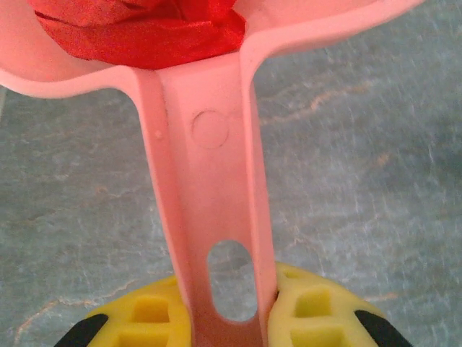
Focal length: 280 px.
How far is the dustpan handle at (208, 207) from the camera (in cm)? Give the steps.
True size ≈ 2.5 cm
Edges: (161, 217), (267, 196)
Apparent size = √((267 − 161)² + (217 − 196)²) = 108 px
Depth = focal length × true size / apparent size = 280 × 2.5 / 108 = 6.5 cm
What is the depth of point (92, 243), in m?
0.380
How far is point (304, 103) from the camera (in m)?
0.383
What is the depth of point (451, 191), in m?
0.354
